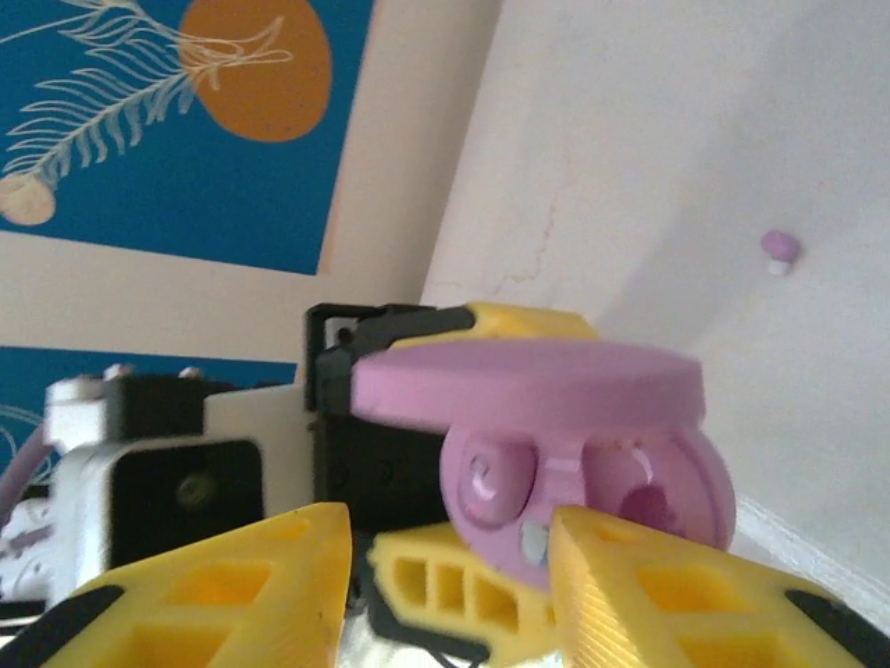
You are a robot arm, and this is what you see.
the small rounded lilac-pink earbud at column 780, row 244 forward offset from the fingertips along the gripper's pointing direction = 25.7 centimetres
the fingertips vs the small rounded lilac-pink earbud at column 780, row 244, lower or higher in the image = lower
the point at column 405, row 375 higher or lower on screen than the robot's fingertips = higher
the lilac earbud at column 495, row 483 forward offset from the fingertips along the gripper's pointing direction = 1.3 centimetres
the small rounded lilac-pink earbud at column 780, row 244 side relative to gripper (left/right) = right
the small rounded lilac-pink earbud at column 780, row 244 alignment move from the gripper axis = right: 20.5 centimetres / down: 2.9 centimetres
